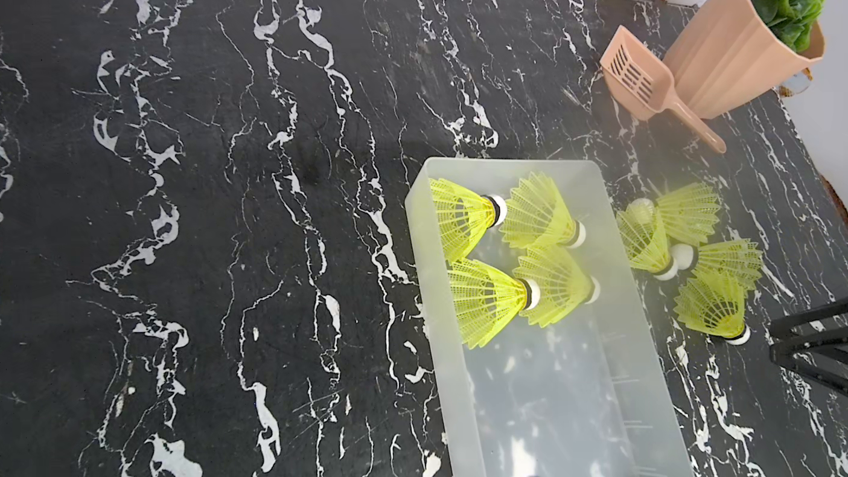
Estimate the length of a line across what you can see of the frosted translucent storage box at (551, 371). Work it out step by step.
Real size ~ 18.1 cm
Edge pixels: (441, 405), (652, 341)
Size in pixels = sqrt((652 - 441)**2 + (405 - 341)**2) = 220 px
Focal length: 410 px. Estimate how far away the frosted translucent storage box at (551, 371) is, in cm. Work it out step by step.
Distance from the camera = focal length * real size / size in pixels = 410 * 18.1 / 220 = 33.7 cm
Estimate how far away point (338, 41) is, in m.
0.37
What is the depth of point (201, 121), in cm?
30.6
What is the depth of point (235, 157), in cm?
30.8
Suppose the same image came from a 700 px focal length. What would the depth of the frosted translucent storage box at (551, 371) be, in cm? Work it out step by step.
Distance from the camera = focal length * real size / size in pixels = 700 * 18.1 / 220 = 57.6 cm
